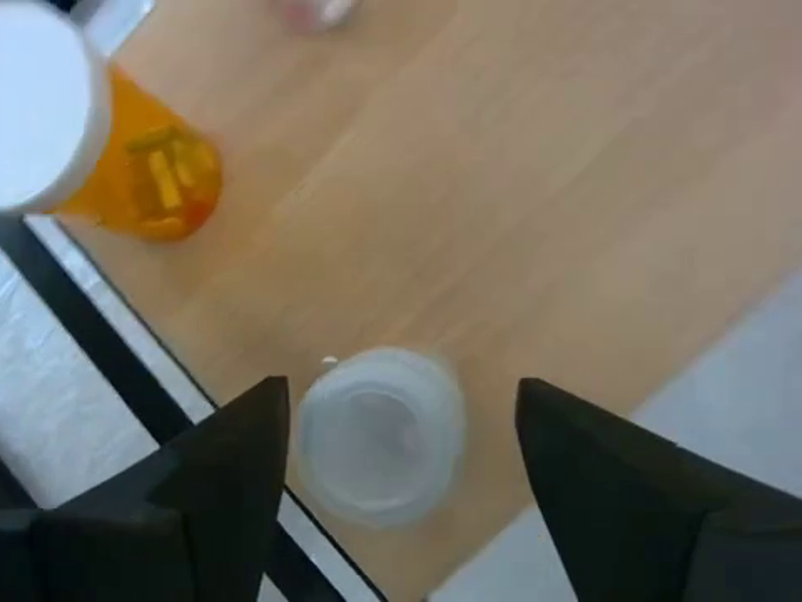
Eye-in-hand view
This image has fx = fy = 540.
Q: How far away is the white-capped orange bottle from the hand's fingertips?
Options: 9 centimeters | 20 centimeters
A: 9 centimeters
Q: What's the tool-frame vertical offset between the gripper's line and the white cap at pixel (x=10, y=97)?
Options: up 6 centimeters | down 6 centimeters
A: up 6 centimeters
Q: How far ahead of the fingertips, along the approach axis, is the white cap at pixel (x=10, y=97)? A rough figure will do.
A: 3 centimeters
Q: Which way, and how far, should the hand shift sideways to be centered on the white cap at pixel (x=10, y=97)?
Options: left 8 centimeters | right 8 centimeters
A: left 8 centimeters
